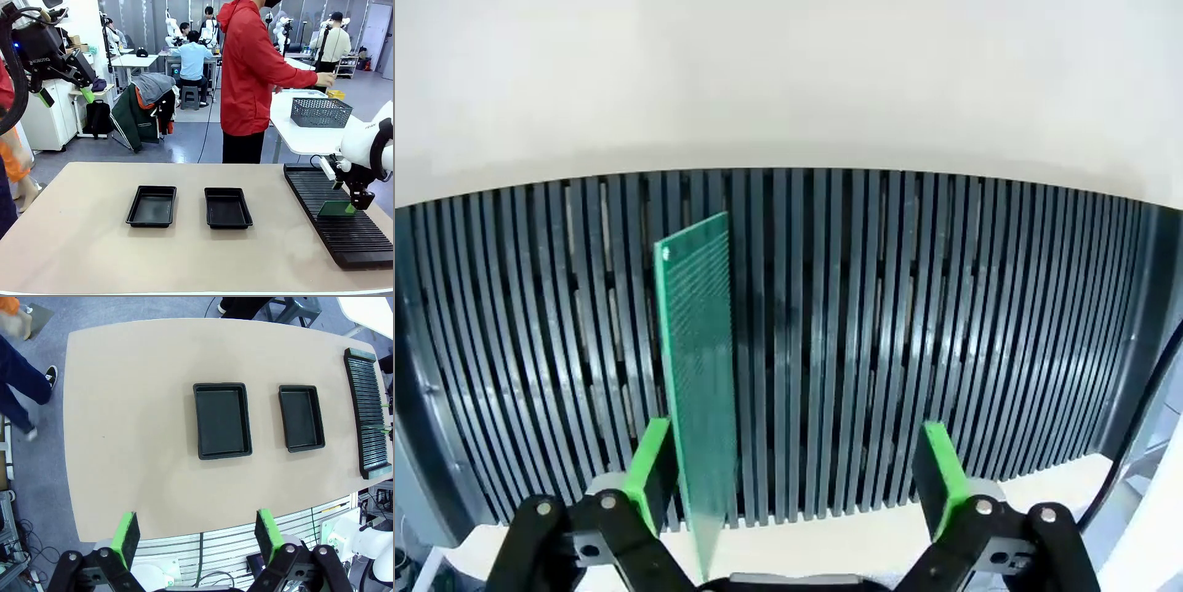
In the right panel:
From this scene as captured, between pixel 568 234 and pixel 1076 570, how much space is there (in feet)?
0.64

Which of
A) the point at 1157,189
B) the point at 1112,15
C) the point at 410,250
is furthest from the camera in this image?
the point at 1157,189

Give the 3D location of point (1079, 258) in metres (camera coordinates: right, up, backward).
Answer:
(0.158, 0.028, -0.202)

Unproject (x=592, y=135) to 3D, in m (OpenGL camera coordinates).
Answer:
(-0.083, 0.074, -0.166)

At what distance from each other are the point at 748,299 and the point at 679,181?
5.4cm

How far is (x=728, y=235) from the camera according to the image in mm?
173

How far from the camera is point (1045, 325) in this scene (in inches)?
8.22

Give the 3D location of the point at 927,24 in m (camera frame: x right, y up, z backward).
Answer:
(0.067, 0.136, -0.173)

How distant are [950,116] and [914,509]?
23.2 centimetres

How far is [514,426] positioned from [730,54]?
195mm

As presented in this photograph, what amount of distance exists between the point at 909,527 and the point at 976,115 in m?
0.25

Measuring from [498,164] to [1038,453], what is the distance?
33.9cm

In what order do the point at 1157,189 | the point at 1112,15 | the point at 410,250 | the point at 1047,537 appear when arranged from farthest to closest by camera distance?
the point at 1157,189 > the point at 1112,15 > the point at 410,250 > the point at 1047,537

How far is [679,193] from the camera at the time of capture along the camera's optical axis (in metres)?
0.16

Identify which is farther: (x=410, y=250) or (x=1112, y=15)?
(x=1112, y=15)

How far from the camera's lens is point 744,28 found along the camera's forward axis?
16.3 centimetres

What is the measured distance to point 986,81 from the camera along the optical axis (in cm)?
18.5

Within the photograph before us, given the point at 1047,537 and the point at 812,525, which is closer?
the point at 1047,537

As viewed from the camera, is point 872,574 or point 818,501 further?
point 872,574

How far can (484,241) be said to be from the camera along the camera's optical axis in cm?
15.2

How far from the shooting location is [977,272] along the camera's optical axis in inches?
7.58

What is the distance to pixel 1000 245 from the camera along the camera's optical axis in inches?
7.44

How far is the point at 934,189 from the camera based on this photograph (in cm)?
17.6
